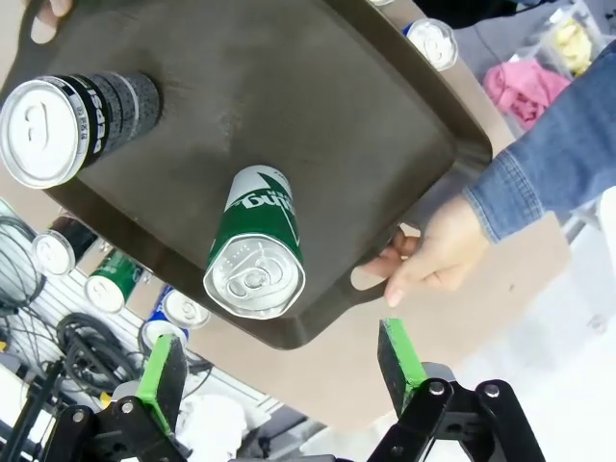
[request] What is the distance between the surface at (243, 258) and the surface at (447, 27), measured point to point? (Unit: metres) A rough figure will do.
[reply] 0.27 metres
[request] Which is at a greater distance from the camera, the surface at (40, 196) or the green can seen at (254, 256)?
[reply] the surface at (40, 196)
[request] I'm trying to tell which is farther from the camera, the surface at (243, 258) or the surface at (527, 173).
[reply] the surface at (527, 173)
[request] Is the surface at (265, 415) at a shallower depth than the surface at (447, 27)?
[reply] no
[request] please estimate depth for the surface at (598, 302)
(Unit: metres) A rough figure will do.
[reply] 1.20 metres
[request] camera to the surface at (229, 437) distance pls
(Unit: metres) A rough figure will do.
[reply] 0.71 metres
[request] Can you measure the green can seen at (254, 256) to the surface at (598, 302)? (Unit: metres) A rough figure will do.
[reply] 1.74 metres
